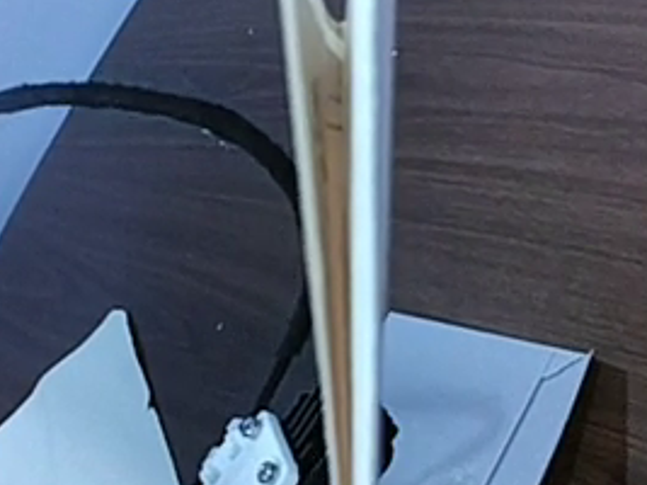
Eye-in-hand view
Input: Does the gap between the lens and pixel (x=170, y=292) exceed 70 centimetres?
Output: No.
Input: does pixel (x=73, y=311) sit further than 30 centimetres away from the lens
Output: Yes.
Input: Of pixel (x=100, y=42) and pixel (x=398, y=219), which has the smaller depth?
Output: pixel (x=398, y=219)
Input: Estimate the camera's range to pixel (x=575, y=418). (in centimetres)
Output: 32.3
